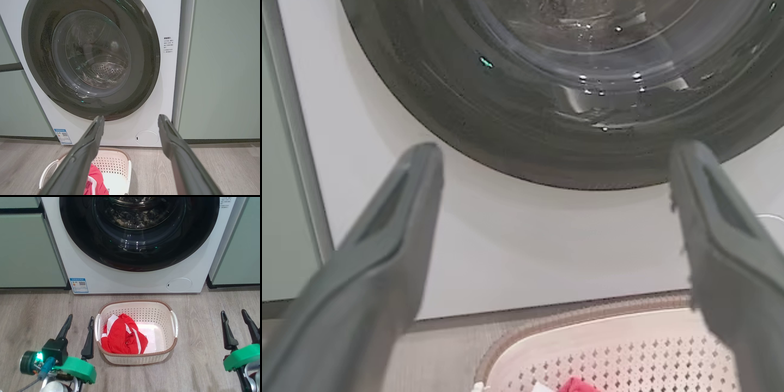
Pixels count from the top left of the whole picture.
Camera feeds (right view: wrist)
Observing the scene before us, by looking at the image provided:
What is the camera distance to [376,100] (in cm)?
56.3

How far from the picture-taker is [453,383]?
2.387ft

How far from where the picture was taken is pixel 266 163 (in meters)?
0.60

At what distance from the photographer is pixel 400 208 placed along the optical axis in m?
0.09

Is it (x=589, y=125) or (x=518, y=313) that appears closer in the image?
(x=589, y=125)

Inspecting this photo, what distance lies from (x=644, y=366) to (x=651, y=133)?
0.24m

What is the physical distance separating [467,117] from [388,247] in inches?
18.63

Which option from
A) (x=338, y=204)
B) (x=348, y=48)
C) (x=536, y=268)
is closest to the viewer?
(x=348, y=48)

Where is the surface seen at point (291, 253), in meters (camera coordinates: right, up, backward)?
(-0.248, -0.059, -0.680)

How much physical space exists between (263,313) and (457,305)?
0.791 ft

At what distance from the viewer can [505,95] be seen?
1.812ft

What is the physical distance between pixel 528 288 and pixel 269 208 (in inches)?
11.99

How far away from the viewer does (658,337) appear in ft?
2.03

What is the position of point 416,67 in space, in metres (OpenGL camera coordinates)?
(-0.093, 0.113, -0.520)

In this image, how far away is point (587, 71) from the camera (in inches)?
23.12

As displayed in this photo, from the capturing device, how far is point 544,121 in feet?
1.85

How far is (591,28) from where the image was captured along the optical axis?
22.17 inches

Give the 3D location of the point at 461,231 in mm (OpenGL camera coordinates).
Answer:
(-66, -37, -679)

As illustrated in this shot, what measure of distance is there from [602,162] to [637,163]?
1.40 inches

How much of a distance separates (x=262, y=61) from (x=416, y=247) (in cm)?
50.8

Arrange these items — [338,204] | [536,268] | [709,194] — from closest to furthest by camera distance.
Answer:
[709,194] < [338,204] < [536,268]

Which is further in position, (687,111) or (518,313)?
(518,313)

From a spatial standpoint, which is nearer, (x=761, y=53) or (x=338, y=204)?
(x=761, y=53)
